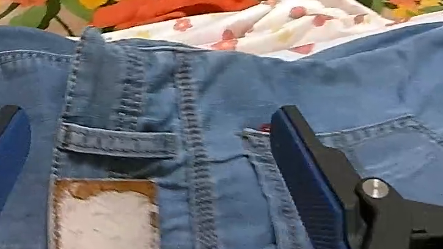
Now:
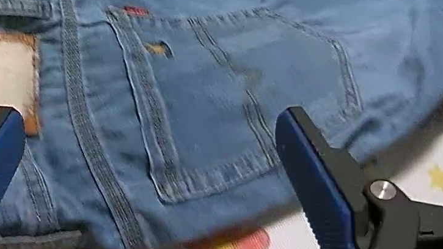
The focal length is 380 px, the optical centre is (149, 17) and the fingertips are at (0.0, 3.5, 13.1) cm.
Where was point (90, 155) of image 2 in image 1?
out of view
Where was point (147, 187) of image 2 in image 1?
out of view
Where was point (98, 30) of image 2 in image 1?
[236, 170]
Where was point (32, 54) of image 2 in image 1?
[150, 208]
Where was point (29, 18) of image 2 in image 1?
[146, 159]
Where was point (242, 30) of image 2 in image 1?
[389, 151]
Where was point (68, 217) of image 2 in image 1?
out of view
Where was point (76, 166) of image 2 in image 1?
out of view
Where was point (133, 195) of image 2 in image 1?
out of view
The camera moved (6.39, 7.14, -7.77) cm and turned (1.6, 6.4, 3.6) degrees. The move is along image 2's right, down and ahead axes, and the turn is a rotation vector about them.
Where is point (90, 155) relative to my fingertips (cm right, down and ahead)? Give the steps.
Same point in image 1: out of view, so can't triangulate
Estimated depth ≈ 19.8 cm
Right of the camera ≈ -3.3 cm
Down from the camera ≈ 7.6 cm
Offset = (right, down, depth) - fingertips = (-3.3, 7.6, 19.8) - (0.0, 3.5, 13.1) = (-3.3, 4.1, 6.7) cm
If I closed now, would that point be between the fingertips? no
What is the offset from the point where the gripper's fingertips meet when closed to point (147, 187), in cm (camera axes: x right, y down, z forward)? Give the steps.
Same point in image 1: out of view, so can't triangulate
Estimated depth ≈ 18.8 cm
Right of the camera ≈ -0.1 cm
Down from the camera ≈ 9.1 cm
Offset = (right, down, depth) - fingertips = (-0.1, 9.1, 18.8) - (0.0, 3.5, 13.1) = (-0.1, 5.6, 5.7) cm
If I closed now, would that point be between the fingertips? no
